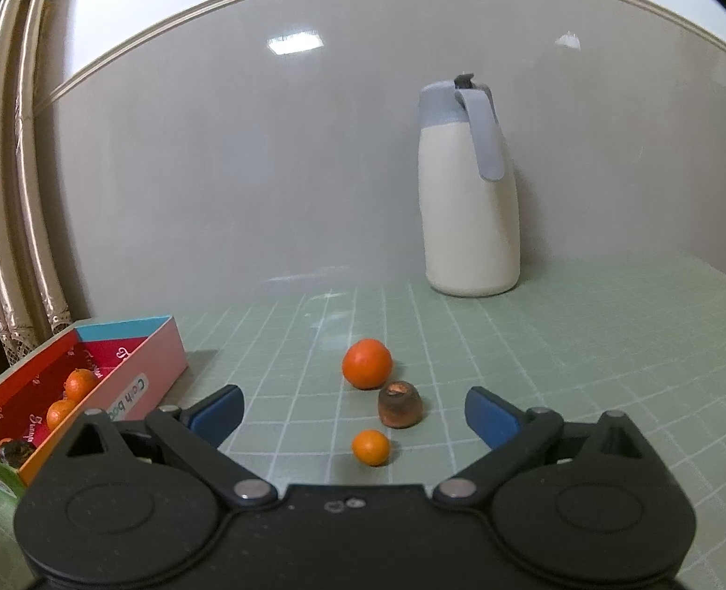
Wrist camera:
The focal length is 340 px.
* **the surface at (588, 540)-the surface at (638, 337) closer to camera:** surface at (588, 540)
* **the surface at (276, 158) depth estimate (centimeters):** 49.3
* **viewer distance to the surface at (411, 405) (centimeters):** 20.6
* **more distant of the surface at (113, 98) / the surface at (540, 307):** surface at (113, 98)
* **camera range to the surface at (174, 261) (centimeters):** 55.7
